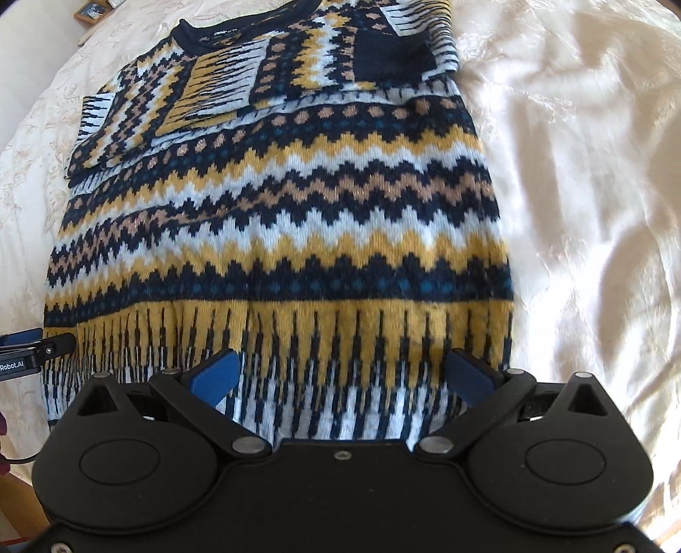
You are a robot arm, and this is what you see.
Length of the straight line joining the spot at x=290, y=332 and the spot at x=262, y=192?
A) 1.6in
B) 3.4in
B) 3.4in
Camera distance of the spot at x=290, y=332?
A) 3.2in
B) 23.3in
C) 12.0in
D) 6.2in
D) 6.2in
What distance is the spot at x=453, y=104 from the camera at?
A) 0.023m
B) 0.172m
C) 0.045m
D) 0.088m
B) 0.172m
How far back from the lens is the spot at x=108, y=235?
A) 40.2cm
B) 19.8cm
B) 19.8cm
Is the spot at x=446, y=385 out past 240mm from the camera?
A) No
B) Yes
A) No
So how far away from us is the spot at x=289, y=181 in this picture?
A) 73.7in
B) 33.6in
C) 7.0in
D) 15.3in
C) 7.0in
